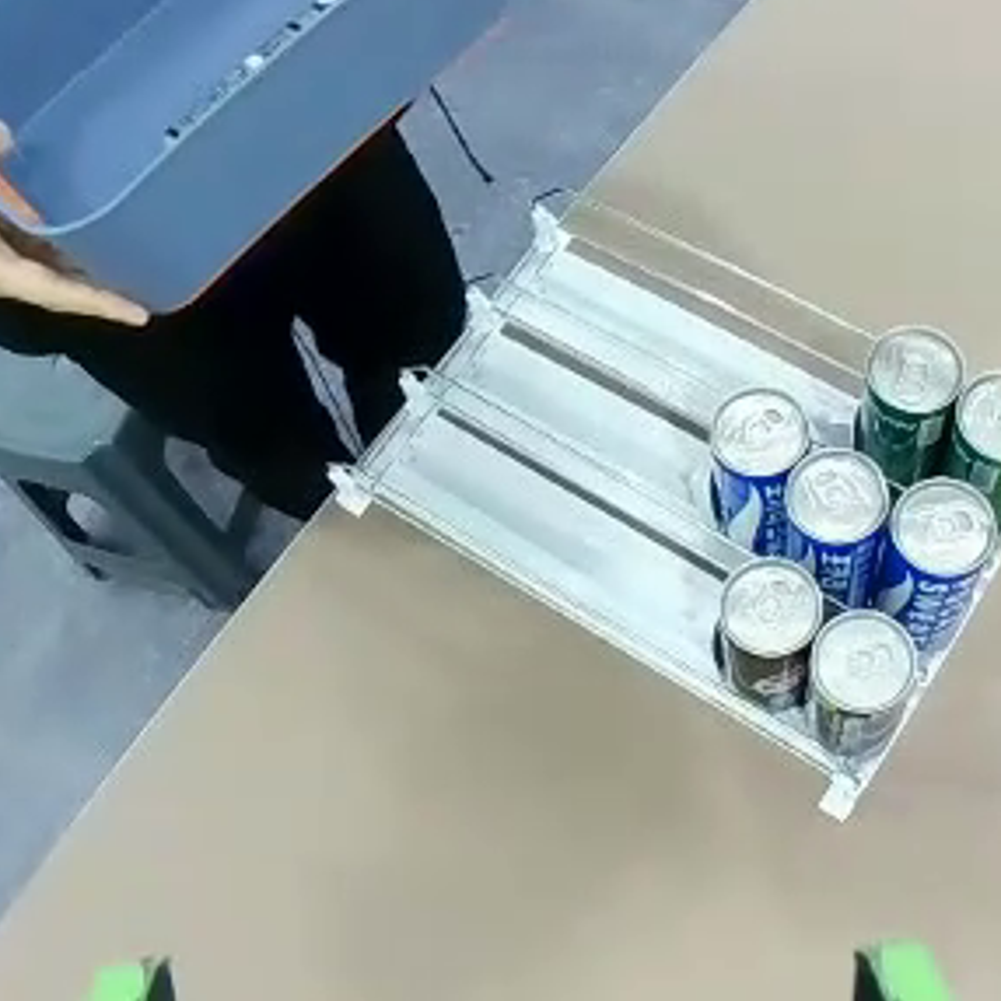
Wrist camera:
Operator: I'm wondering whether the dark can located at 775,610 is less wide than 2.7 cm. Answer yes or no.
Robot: no
